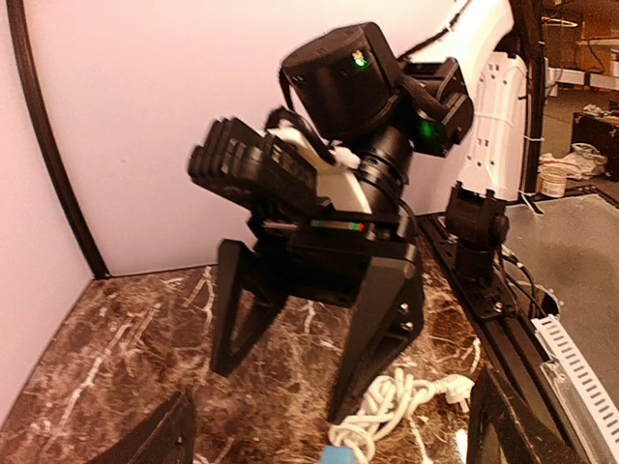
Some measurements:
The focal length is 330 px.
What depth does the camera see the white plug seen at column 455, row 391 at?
290 mm
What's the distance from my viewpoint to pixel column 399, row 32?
496 mm
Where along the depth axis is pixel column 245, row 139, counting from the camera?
114 mm
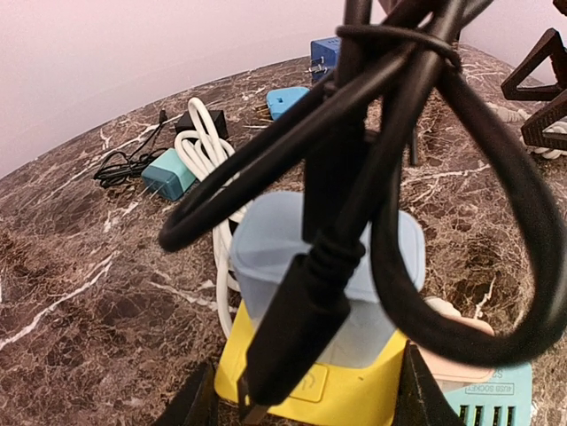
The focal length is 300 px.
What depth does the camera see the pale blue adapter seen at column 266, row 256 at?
64 mm
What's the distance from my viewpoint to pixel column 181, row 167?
266 mm
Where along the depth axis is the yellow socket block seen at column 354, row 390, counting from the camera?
78 mm
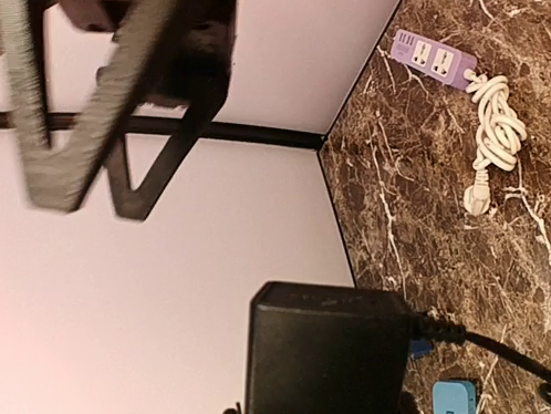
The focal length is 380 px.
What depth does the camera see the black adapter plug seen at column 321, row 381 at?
74 mm
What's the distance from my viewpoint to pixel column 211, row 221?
716 mm
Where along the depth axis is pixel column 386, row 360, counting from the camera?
72 mm
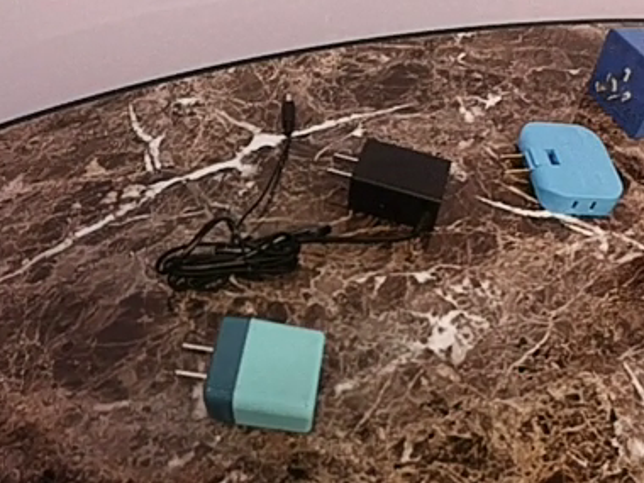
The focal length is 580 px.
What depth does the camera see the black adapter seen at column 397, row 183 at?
297 mm
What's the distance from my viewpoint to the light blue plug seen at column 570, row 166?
327 mm
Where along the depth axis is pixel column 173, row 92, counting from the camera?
383 mm
